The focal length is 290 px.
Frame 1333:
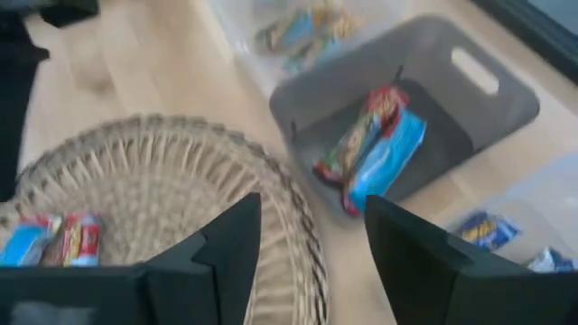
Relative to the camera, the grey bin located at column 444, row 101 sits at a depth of 321mm.
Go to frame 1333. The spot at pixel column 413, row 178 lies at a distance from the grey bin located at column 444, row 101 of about 97mm.
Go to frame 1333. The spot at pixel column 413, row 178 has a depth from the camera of 300mm.
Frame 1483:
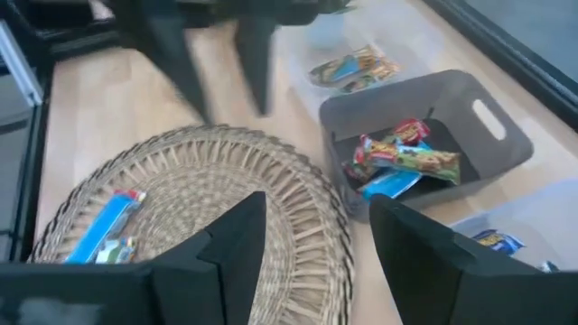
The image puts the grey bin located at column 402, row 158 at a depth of 345mm.
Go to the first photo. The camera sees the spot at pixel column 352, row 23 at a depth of 393mm.
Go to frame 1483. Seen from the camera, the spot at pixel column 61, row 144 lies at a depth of 443mm.
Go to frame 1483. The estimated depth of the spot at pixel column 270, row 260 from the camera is 329mm.
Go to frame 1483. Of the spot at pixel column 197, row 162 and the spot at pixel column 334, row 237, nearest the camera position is the spot at pixel column 334, row 237.
